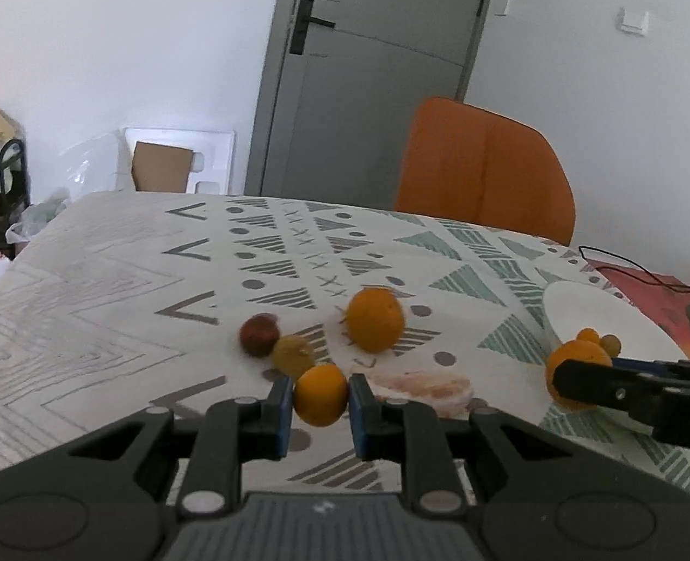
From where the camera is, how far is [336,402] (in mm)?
137

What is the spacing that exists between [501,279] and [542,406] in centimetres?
18.8

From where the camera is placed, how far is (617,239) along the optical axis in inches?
38.03

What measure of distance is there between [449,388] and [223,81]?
153.5 cm

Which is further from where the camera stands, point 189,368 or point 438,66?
point 438,66

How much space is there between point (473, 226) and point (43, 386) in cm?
54.0

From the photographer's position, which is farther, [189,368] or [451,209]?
[451,209]

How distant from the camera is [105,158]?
125.6cm

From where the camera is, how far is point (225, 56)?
134.8 cm

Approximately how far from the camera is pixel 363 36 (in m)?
1.429

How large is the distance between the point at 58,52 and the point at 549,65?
1861 mm

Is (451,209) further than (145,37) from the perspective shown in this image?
No

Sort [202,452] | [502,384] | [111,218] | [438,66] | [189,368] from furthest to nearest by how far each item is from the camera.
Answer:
[438,66], [111,218], [502,384], [189,368], [202,452]

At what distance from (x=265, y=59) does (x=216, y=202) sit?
1.241 metres

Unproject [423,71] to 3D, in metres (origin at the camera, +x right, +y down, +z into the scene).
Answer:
(0.350, -0.903, 1.570)

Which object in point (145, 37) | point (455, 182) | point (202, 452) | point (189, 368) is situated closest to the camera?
point (202, 452)

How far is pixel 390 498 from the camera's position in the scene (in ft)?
0.197

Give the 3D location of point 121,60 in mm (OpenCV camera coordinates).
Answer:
(-853, -863, 1227)

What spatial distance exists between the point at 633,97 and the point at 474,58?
890mm

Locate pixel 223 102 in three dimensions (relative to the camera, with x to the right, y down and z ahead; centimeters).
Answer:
(-47.3, -71.1, 144.8)

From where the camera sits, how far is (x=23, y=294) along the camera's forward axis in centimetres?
23.0

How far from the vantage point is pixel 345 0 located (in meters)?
1.326

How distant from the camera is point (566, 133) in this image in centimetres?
113.8
